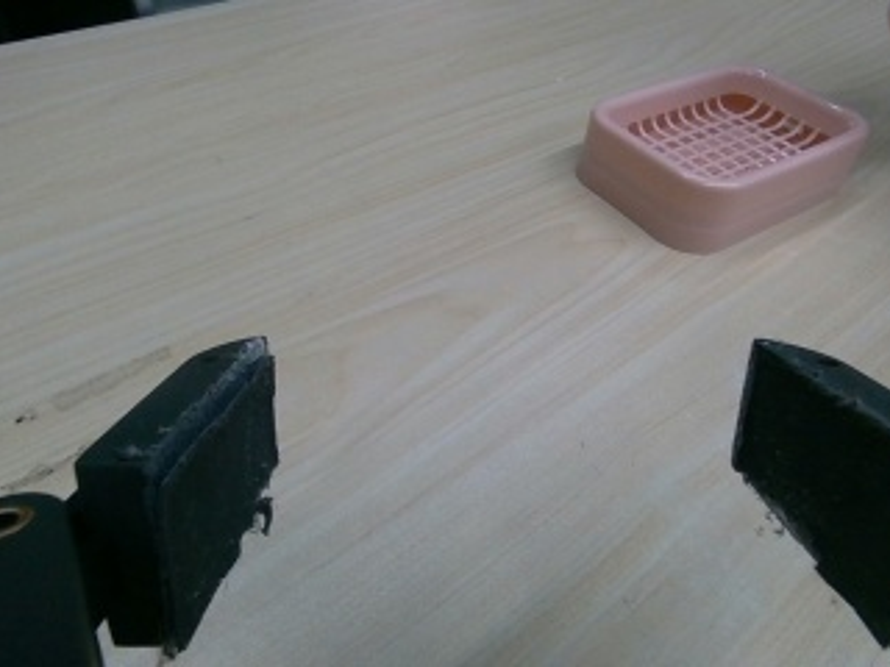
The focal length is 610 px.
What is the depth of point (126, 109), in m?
0.326
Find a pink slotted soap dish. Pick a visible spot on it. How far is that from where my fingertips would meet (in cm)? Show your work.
Where the fingertips would meet: at (505, 373), depth: about 11.4 cm
Pink slotted soap dish: at (721, 148), depth: about 29.8 cm
Forward = object depth - fingertip depth = 29.8 - 11.4 = 18.4 cm
Right of the fingertips: about 12.3 cm
Down from the fingertips: about -9.9 cm
Total distance = sqrt(forward^2 + right^2 + down^2) = sqrt(18.4^2 + 12.3^2 + (-9.9)^2) = 24.2 cm
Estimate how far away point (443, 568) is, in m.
0.170
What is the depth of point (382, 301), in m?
0.238
